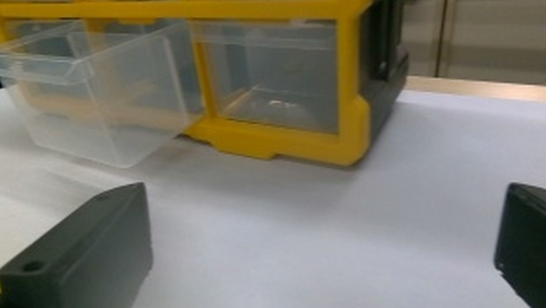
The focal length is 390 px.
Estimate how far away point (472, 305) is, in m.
0.178
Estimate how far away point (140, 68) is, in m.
0.258
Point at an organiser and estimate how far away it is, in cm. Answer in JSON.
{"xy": [105, 96], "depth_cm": 24.1}
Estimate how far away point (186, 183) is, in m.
0.290
